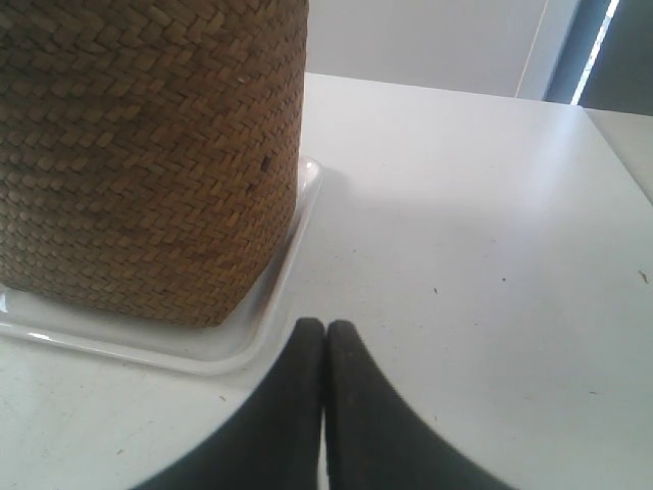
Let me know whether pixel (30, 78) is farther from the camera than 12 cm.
yes
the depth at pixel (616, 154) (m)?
Around 0.573 m.
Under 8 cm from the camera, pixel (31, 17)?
no
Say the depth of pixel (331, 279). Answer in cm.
38.1 cm or so.
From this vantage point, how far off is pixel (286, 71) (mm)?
It's 269 mm away.
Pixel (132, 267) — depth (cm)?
28.0 cm from the camera.
